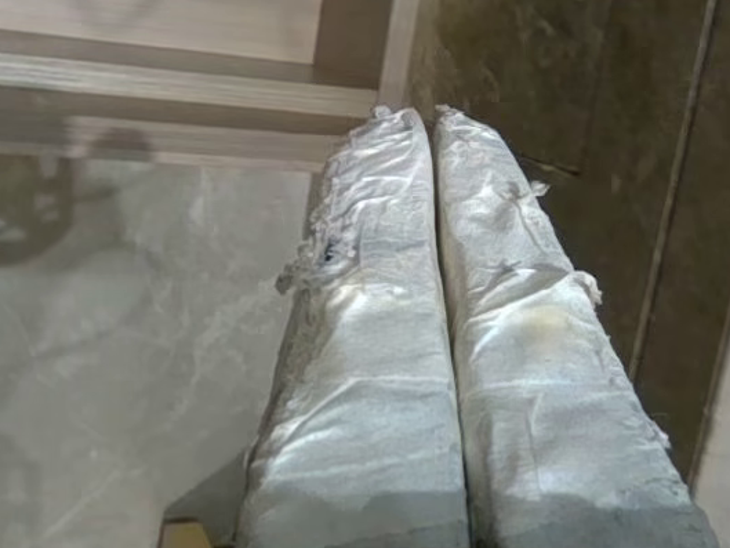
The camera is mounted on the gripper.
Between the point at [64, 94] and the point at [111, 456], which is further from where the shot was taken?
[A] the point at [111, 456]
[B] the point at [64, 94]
A

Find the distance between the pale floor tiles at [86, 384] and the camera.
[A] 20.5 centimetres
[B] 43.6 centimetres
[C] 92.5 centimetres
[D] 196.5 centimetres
C

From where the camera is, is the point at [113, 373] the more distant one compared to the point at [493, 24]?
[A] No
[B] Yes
B

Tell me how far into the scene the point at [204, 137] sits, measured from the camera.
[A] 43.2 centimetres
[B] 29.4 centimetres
A

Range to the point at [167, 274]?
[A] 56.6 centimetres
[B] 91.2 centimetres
B

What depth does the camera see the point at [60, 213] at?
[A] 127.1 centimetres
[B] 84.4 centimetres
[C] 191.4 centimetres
B

